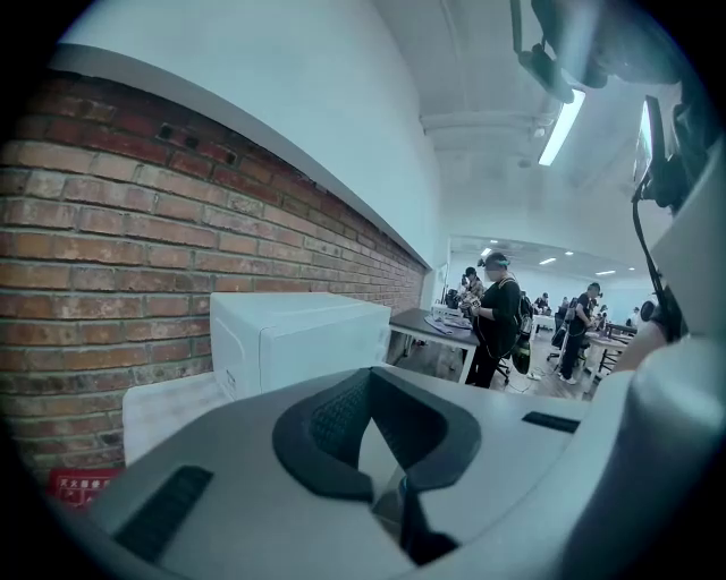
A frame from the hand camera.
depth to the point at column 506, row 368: 207 centimetres
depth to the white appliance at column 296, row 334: 24 centimetres
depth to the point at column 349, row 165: 58 centimetres
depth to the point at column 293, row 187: 55 centimetres
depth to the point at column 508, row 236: 234 centimetres
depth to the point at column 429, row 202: 187 centimetres
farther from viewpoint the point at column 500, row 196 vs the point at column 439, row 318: The point at column 500, row 196
